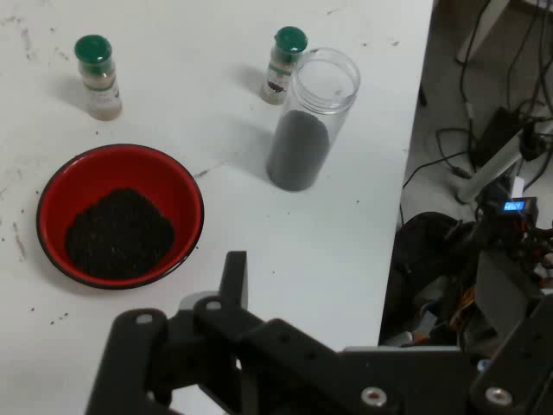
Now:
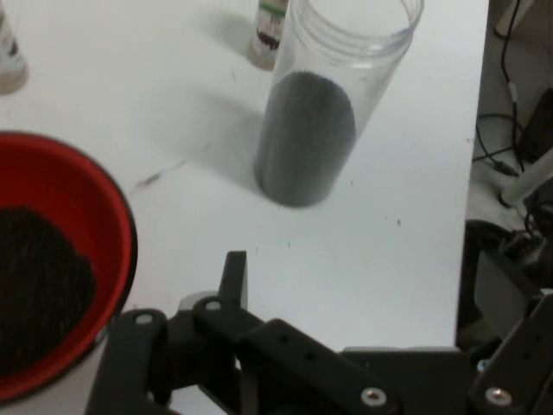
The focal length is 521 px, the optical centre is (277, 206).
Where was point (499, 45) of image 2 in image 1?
[458, 70]
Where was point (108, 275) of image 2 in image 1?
[183, 228]
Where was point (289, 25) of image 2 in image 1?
[291, 90]
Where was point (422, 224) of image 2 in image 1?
[372, 203]
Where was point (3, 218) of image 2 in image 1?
[118, 195]
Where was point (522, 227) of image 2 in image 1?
[473, 219]
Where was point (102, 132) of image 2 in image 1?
[171, 144]
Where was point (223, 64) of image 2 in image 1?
[245, 100]
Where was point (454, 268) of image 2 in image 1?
[391, 230]
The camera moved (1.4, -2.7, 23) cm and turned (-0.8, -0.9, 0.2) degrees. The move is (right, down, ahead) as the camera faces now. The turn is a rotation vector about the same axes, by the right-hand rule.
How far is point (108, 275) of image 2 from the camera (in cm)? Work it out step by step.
Match in image 1: (183, 228)
Lens distortion: small
With the camera's turn undone = (183, 228) rotated by (0.8, 0.9, -0.2) degrees = (192, 221)
Parallax in x = 192 − 108 = 84 px
Pixels from centre = 192 − 277 = -85 px
Depth = (focal length × move right − pixels from centre × move ahead) ÷ parallax = (521 × 1.4 − (-85) × 23) ÷ 84 = (729.4 − (-1955)) ÷ 84 = 2684.4 ÷ 84 = 32.0 cm
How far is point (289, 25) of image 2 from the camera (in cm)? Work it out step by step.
Match in image 1: (291, 90)
Lens distortion: small
With the camera's turn undone = (291, 90) rotated by (0.8, 0.9, -0.2) degrees = (299, 82)
Parallax in y = 82 − 25 = 57 px
Pixels from centre = 82 − 206 = -124 px
Depth = (focal length × move down − pixels from centre × move ahead) ÷ parallax = (521 × (-2.7) − (-124) × 23) ÷ 57 = (-1406.7 − (-2852)) ÷ 57 = 1445.3 ÷ 57 = 25.4 cm
